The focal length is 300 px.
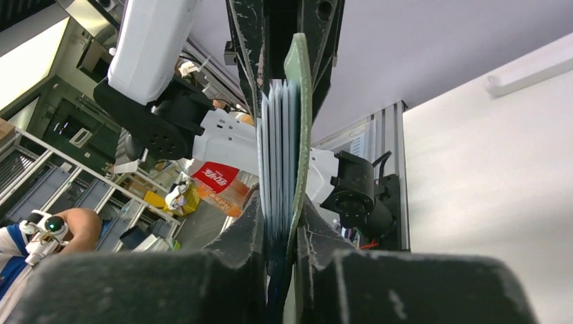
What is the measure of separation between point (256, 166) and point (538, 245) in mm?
342

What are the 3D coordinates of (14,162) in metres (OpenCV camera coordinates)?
(-2.614, 0.001, 2.819)

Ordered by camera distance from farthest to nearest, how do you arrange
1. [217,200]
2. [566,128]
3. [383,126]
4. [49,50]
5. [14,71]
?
[49,50]
[14,71]
[217,200]
[383,126]
[566,128]

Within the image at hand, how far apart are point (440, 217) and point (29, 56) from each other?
4.837m

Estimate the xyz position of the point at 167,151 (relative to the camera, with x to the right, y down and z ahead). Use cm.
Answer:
(-15.3, -1.3, 38.3)

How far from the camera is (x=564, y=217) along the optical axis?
328 mm

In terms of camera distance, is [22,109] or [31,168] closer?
[31,168]

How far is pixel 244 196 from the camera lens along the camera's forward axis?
756 millimetres

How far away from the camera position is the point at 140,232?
314.4cm

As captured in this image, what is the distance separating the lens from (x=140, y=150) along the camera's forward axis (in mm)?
563

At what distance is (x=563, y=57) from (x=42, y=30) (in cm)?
468.7

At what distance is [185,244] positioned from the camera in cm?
305.6

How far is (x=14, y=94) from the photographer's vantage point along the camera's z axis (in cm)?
372.3

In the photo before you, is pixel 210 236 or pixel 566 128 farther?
pixel 210 236

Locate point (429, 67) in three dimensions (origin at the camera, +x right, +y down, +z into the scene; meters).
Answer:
(0.288, -0.190, 0.598)

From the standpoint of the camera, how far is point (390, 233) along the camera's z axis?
0.464 m

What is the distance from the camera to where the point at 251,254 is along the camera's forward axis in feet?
0.247

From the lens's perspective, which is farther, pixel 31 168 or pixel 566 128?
pixel 31 168

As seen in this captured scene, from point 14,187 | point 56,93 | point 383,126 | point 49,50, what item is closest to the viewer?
point 383,126

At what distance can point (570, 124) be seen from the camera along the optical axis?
38.3cm

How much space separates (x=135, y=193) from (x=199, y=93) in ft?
13.099

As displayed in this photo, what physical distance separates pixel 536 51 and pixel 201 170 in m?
0.643

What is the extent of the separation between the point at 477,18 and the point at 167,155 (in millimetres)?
557
